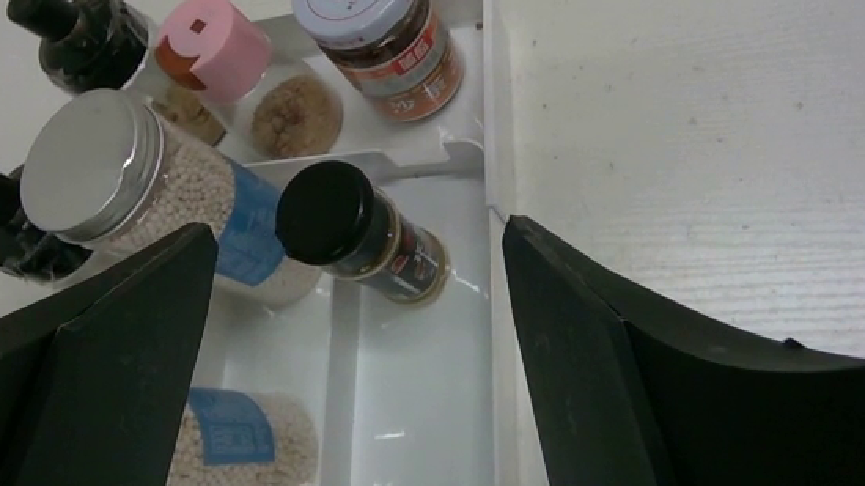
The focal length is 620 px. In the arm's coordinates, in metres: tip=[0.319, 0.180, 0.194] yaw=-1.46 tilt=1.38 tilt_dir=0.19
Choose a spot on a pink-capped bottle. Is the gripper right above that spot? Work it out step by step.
Pink-capped bottle: pixel (269, 96)
Where the gripper would land: (498, 340)
Error right in the picture: about -0.109 m
Error up in the picture: about 0.137 m
Picture right, in the arm's axes = (cos(yaw), sin(yaw)) = (cos(-1.46), sin(-1.46)) = (0.111, -0.994)
Picture up, in the arm's axes = (-sin(yaw), cos(yaw)) = (0.994, 0.111)
Move = error right * picture right + error up * picture up = -0.109 * (0.111, -0.994) + 0.137 * (0.994, 0.111) = (0.124, 0.124) m
Goal = tip + move = (0.319, 0.180) + (0.124, 0.124) = (0.443, 0.304) m
Length of the move = sqrt(0.124^2 + 0.124^2) = 0.175 m
Lined up (within 0.02 m)? 0.175 >= 0.02, so no
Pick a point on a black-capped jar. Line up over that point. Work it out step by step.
Black-capped jar: pixel (338, 225)
Where the gripper would land: (498, 340)
Error right in the picture: about -0.037 m
Error up in the picture: about 0.029 m
Picture right, in the arm's axes = (cos(yaw), sin(yaw)) = (cos(-1.46), sin(-1.46)) = (0.111, -0.994)
Picture up, in the arm's axes = (-sin(yaw), cos(yaw)) = (0.994, 0.111)
Move = error right * picture right + error up * picture up = -0.037 * (0.111, -0.994) + 0.029 * (0.994, 0.111) = (0.025, 0.040) m
Goal = tip + move = (0.319, 0.180) + (0.025, 0.040) = (0.344, 0.220) m
Length of the move = sqrt(0.025^2 + 0.040^2) = 0.047 m
Lined up before moving (within 0.02 m)? 0.047 >= 0.02, so no
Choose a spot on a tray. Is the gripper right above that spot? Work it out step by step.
Tray: pixel (404, 387)
Where the gripper would land: (498, 340)
Error right in the picture: about -0.055 m
Error up in the picture: about -0.013 m
Picture right, in the arm's axes = (cos(yaw), sin(yaw)) = (cos(-1.46), sin(-1.46)) = (0.111, -0.994)
Picture up, in the arm's axes = (-sin(yaw), cos(yaw)) = (0.994, 0.111)
Move = error right * picture right + error up * picture up = -0.055 * (0.111, -0.994) + (-0.013) * (0.994, 0.111) = (-0.019, 0.053) m
Goal = tip + move = (0.319, 0.180) + (-0.019, 0.053) = (0.300, 0.233) m
Length of the move = sqrt((-0.019)^2 + 0.053^2) = 0.056 m
Lined up (within 0.02 m)? 0.056 >= 0.02, so no
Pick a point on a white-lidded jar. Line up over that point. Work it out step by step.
White-lidded jar: pixel (115, 178)
Where the gripper would land: (498, 340)
Error right in the picture: about -0.101 m
Error up in the picture: about 0.041 m
Picture right, in the arm's axes = (cos(yaw), sin(yaw)) = (cos(-1.46), sin(-1.46)) = (0.111, -0.994)
Picture up, in the arm's axes = (-sin(yaw), cos(yaw)) = (0.994, 0.111)
Move = error right * picture right + error up * picture up = -0.101 * (0.111, -0.994) + 0.041 * (0.994, 0.111) = (0.030, 0.105) m
Goal = tip + move = (0.319, 0.180) + (0.030, 0.105) = (0.349, 0.285) m
Length of the move = sqrt(0.030^2 + 0.105^2) = 0.109 m
Lined up before moving (within 0.02 m)? 0.109 >= 0.02, so no
